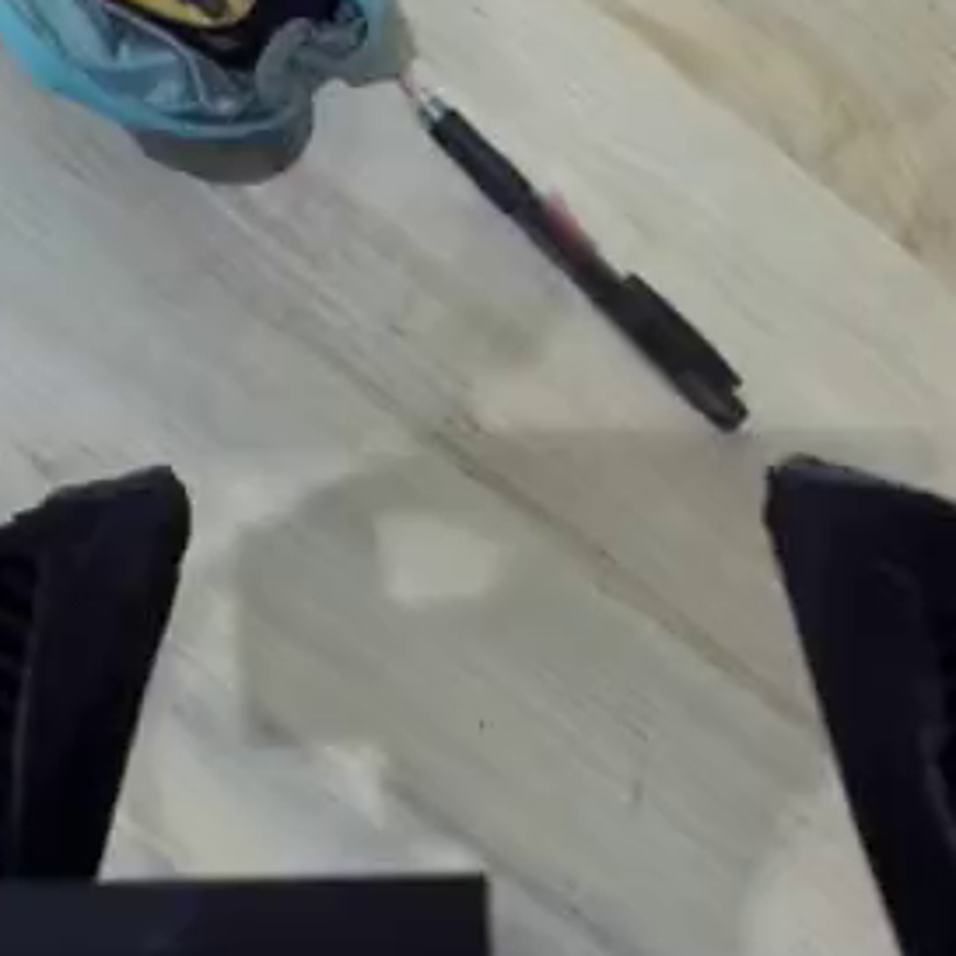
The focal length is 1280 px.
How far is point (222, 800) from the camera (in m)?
0.38
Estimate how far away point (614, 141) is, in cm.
38.7
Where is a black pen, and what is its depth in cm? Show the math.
Pixel: (576, 264)
Edges: (405, 77), (744, 417)
Size in the image = sqrt((744 - 405)^2 + (417 - 77)^2) = 480 px
True size ≈ 14.3 cm
Distance from the camera = focal length * true size / size in the image = 1280 * 14.3 / 480 = 38.1 cm
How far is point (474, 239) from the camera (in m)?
0.39
